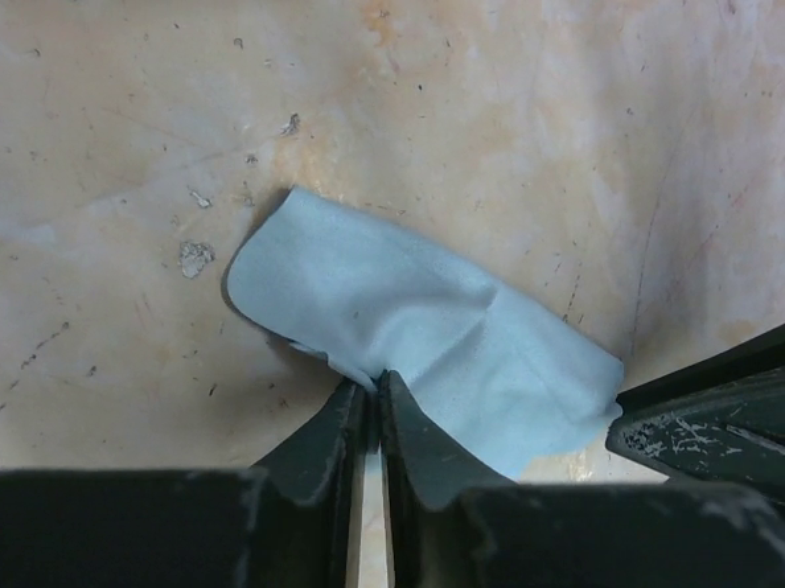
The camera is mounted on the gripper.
1. Are the gripper and the light blue cloth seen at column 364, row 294 aligned to within 0.0082 m? Write 1 for yes and 0 for no.
0
2. How far must the jaws travel forward to reach the level of the light blue cloth? A rough figure will do.
Only counting the approach direction, the light blue cloth is forward of the fingertip plane by 0.02 m.
